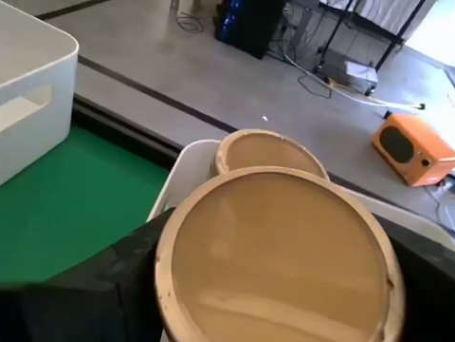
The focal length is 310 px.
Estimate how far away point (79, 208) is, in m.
0.232
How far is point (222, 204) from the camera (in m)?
0.087
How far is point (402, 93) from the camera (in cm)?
310.0
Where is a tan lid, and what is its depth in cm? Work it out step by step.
Position in the image: (278, 269)
Edges: (156, 254), (393, 254)
Apparent size = 393 − 156 = 237 px
Actual size ≈ 5.9 cm
Depth = focal length × actual size ÷ apparent size = 310 × 5.9 ÷ 237 = 7.7 cm
